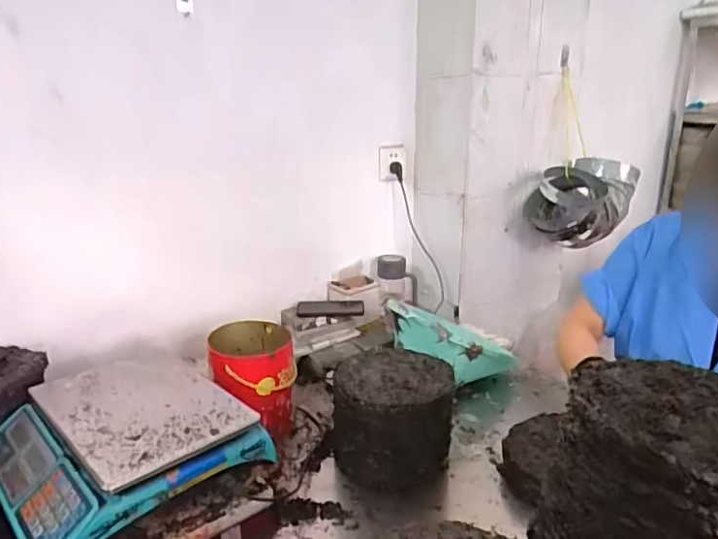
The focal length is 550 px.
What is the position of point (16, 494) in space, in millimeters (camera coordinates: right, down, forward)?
(-464, 306, 733)

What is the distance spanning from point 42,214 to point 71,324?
25.7 centimetres

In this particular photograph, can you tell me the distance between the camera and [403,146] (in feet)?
4.644

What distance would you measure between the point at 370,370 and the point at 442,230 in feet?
2.149

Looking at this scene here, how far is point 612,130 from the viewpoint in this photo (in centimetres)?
133.6

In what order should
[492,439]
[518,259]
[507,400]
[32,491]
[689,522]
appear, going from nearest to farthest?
[689,522] < [32,491] < [492,439] < [507,400] < [518,259]

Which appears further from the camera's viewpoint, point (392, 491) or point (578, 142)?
point (578, 142)

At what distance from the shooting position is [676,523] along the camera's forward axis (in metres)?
0.388

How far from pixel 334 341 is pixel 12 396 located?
66.6 centimetres

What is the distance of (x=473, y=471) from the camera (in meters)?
0.948

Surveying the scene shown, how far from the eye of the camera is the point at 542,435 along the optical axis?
927 mm

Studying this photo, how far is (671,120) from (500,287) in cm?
97.3

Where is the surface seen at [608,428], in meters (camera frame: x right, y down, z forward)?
(0.187, 0.119, 0.421)

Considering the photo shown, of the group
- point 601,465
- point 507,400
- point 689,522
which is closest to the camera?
point 689,522

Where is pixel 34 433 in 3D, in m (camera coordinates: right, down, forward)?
(-0.485, 0.246, 0.808)

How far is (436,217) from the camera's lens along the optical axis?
1472mm

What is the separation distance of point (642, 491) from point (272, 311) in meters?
1.143

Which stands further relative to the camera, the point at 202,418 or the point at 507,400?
the point at 507,400

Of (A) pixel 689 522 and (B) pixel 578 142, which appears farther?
(B) pixel 578 142

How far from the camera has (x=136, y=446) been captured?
0.737 m

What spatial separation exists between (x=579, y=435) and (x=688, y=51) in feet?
6.013

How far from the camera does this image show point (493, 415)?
109.0 cm

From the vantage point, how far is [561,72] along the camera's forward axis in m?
1.332
